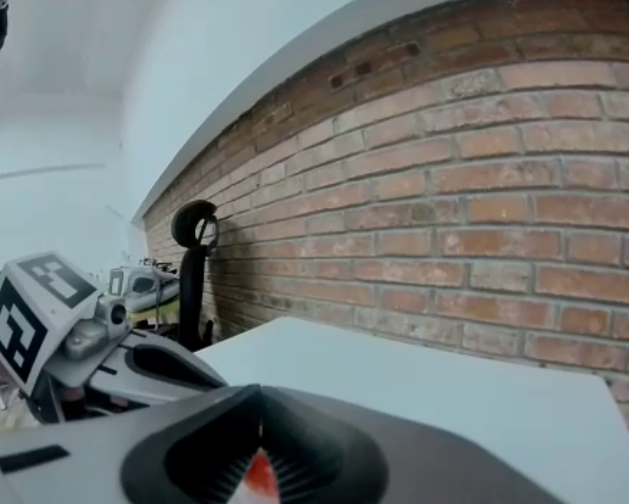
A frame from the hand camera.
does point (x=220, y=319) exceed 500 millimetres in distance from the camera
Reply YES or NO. YES
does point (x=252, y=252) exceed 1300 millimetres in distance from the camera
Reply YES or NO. NO
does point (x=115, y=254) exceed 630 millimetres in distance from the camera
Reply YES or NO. YES
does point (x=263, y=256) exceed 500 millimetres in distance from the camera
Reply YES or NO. YES
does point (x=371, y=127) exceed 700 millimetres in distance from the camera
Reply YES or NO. NO
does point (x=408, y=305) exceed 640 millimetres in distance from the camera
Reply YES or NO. NO
